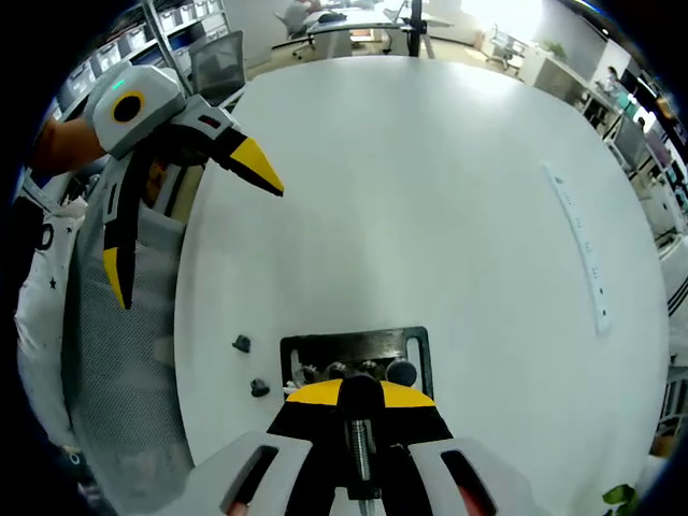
Prompt: What's the z-distance of the spot at [218, 216] from the camera? [cm] Just the number.
Response: 25.6

Prompt: I want to know how far the spot at [170, 195] is from the camera. [cm] Just the number.
Response: 115.1

Prompt: Need depth of the spot at [244, 397] from the camera. [cm] Just the number.
Response: 18.9

Prompt: How far does the spot at [324, 300] lie from the point of view of this shot? [cm] Just the number.
Response: 21.5

Prompt: Say whether the spot at [369, 459] sits closer to the lens than the spot at [366, 317] does. Reply YES or NO.
Response: YES

Prompt: Is the spot at [243, 306] more distant from the camera than 15 centimetres? Reply YES or NO.
Response: YES

Prompt: Could you work out the distance between the spot at [243, 306] and the spot at [218, 216]? [cm] Just the number.
Response: 13.2

Prompt: Estimate the true distance between the spot at [324, 300] and the spot at [170, 195]. [cm] Just the number.
Response: 168.3

